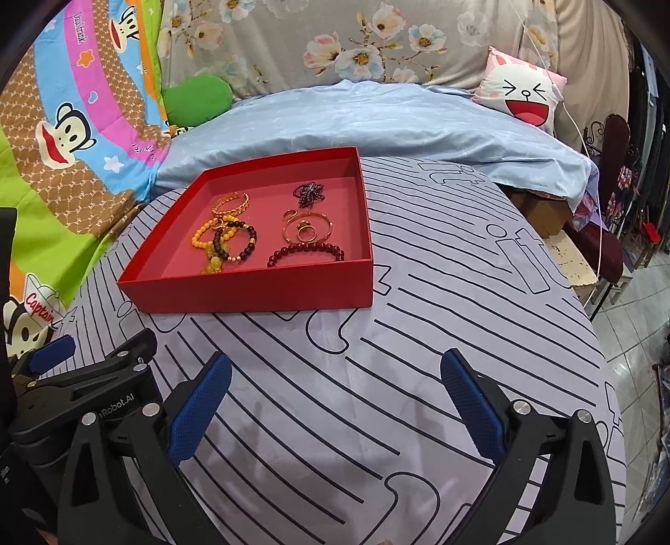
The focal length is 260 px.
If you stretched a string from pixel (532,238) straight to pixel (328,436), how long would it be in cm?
30
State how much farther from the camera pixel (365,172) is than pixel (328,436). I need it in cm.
23
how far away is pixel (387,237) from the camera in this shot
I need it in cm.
26
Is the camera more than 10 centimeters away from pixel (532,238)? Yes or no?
Yes.
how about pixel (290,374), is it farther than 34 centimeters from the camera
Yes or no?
No.
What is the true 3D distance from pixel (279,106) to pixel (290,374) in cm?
95
